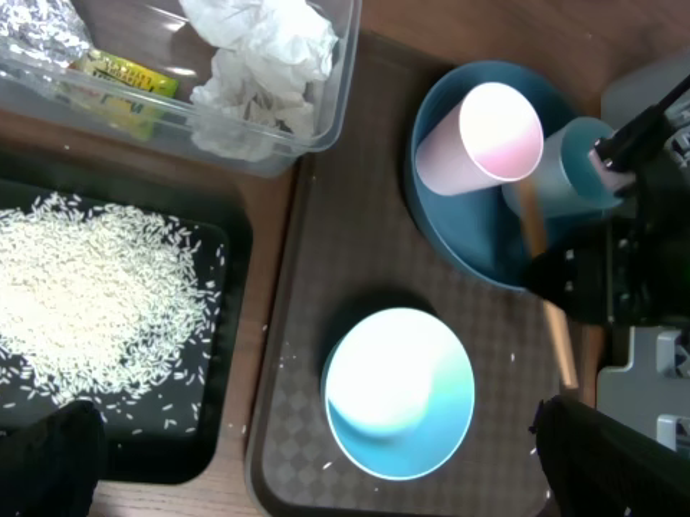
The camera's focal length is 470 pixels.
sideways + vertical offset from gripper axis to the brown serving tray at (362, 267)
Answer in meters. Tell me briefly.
You'd move 0.038 m right and 0.105 m down.
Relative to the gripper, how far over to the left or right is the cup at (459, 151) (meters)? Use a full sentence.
Compared with the fingertips, the cup at (459, 151) sits off to the side by 0.106 m right.
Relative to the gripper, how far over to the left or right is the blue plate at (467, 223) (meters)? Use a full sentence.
Compared with the fingertips, the blue plate at (467, 223) sits off to the side by 0.137 m right.
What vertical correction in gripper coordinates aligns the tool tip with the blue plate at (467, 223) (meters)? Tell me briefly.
Go 0.085 m down.
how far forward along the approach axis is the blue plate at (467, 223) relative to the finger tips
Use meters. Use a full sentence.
The along-axis distance from the fingertips to the blue plate at (467, 223) works out to 0.323 m.
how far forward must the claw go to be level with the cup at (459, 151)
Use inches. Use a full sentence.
Looking down the gripper's axis, the fingertips are behind the cup at (459, 151) by 10.9 in.
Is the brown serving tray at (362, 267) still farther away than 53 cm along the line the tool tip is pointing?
No
